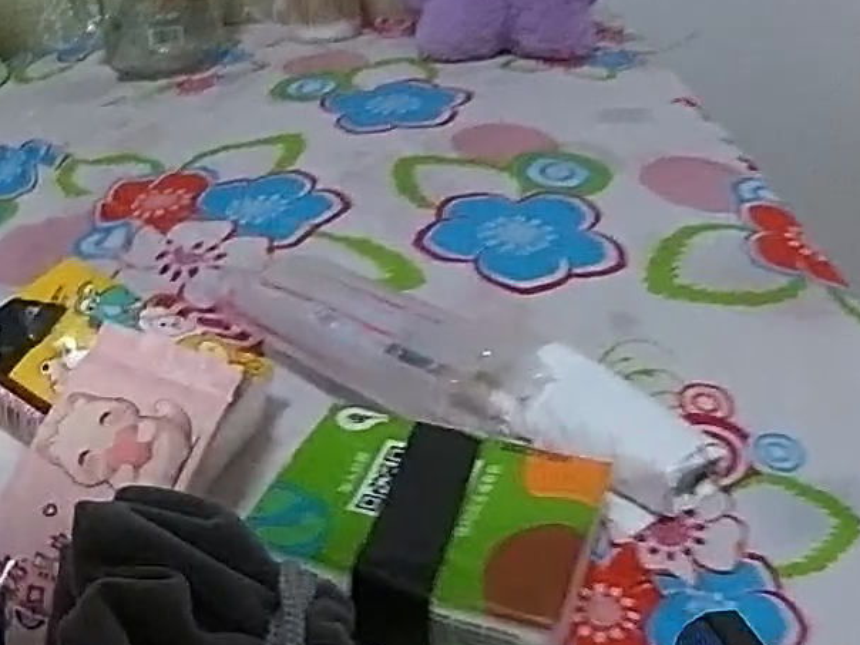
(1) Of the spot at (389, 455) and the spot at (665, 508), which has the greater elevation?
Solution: The spot at (389, 455)
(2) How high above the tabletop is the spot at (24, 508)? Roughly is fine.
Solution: 28 mm
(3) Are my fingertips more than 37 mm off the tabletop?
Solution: Yep
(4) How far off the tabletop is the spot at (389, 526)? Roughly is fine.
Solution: 23 mm
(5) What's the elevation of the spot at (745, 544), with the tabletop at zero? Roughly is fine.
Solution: 0 mm
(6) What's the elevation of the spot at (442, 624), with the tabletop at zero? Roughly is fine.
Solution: 16 mm
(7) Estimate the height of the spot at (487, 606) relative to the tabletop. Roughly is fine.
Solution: 21 mm
